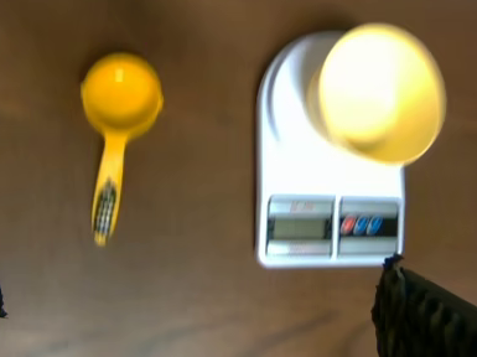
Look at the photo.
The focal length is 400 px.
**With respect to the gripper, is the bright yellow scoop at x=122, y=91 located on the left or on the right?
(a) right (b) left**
b

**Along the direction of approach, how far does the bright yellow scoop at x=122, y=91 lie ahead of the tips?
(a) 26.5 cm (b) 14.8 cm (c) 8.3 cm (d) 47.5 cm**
a

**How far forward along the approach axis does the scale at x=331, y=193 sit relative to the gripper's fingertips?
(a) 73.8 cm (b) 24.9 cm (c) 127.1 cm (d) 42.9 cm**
b

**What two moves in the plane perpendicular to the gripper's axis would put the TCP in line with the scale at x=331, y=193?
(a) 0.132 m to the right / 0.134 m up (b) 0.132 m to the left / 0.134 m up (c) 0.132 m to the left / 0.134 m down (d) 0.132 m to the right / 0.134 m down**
d

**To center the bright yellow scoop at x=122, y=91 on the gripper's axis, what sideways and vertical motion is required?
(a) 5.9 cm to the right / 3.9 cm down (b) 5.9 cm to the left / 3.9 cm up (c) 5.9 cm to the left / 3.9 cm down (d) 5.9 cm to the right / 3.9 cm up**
c

